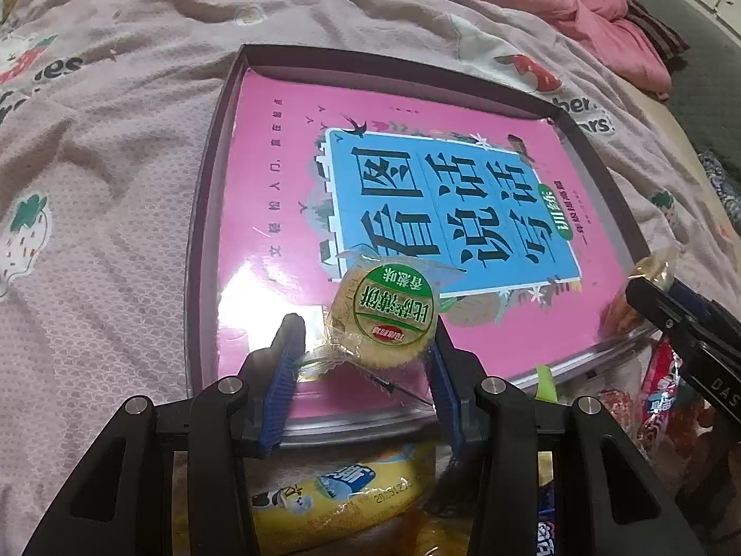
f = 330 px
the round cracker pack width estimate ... 4 cm.
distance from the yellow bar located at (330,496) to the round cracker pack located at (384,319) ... 6 cm.
